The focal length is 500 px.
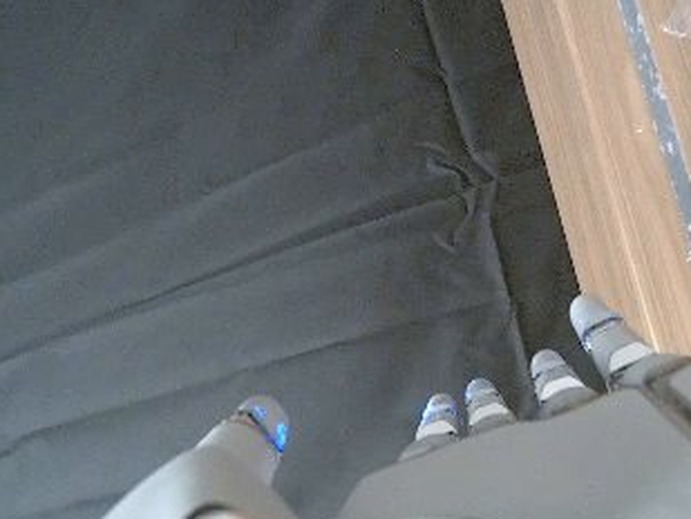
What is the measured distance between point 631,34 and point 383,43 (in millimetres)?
353

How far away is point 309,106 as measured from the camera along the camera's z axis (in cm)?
57.8

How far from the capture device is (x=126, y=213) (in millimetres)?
621

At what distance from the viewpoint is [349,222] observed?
535 mm

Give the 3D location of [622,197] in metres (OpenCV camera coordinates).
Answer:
(0.181, -0.037, 0.304)

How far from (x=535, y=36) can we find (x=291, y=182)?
0.28 meters

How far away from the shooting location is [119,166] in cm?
63.8

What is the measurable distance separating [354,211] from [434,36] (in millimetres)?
195

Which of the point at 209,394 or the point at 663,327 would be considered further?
the point at 209,394

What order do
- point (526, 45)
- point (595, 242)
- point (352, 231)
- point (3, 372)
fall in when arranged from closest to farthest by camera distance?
1. point (595, 242)
2. point (526, 45)
3. point (352, 231)
4. point (3, 372)

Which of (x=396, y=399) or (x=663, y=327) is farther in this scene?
(x=396, y=399)

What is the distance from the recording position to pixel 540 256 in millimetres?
474

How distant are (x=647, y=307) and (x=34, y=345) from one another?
63.8 centimetres

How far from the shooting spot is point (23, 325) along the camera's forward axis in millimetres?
632

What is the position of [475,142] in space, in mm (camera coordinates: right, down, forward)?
(137, -111, 513)

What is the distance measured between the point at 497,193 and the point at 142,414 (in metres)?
0.44

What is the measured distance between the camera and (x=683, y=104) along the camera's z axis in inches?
8.23

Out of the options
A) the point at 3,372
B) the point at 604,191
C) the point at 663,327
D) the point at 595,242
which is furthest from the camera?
the point at 3,372

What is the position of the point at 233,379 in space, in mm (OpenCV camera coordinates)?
(-114, 118, 541)

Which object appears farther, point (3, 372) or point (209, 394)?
point (3, 372)

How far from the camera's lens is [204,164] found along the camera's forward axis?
1.978ft

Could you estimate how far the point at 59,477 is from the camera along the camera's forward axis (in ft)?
1.90

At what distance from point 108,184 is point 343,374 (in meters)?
0.35
